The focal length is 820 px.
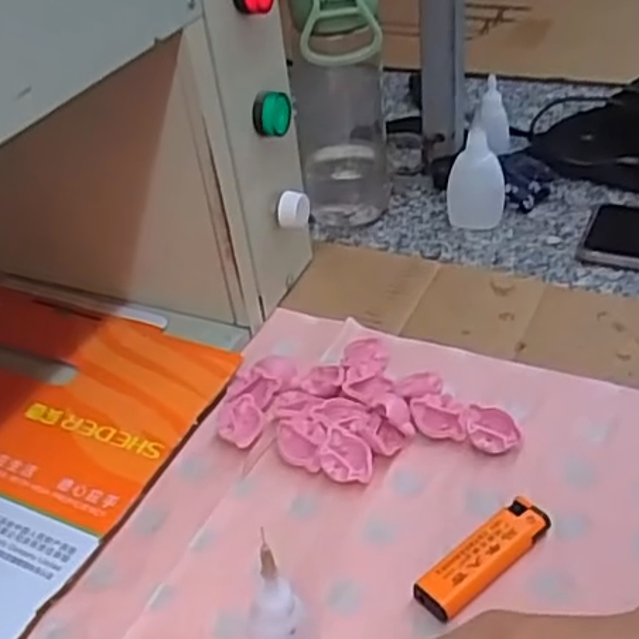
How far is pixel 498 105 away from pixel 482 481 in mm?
379

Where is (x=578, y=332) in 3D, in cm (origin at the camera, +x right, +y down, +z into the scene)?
(17.2, 0.9, 54.7)

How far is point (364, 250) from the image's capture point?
65.6cm

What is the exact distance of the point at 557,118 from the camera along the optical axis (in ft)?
2.53

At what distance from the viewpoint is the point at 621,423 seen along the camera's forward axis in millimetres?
479

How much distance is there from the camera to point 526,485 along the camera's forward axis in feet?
1.48

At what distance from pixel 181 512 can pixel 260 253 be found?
0.666 feet

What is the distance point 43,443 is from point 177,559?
123 mm

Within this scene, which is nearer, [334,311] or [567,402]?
[567,402]

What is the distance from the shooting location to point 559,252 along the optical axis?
2.078 feet

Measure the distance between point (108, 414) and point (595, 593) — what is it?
297mm

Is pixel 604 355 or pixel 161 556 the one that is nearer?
pixel 161 556

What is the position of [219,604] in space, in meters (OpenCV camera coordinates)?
(-0.050, 0.143, 0.404)

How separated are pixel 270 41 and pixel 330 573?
31.0 centimetres

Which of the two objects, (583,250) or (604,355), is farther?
(583,250)

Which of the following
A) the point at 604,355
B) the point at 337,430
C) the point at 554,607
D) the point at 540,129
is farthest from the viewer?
the point at 540,129

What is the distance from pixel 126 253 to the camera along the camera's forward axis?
0.57m

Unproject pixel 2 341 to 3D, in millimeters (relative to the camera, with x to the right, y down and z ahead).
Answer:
(-226, 16, 579)

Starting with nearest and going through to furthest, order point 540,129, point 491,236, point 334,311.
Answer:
point 334,311
point 491,236
point 540,129

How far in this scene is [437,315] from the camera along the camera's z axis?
570 mm

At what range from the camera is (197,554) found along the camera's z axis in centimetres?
43.1

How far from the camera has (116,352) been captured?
55.1 centimetres

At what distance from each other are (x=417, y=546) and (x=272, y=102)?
284 millimetres
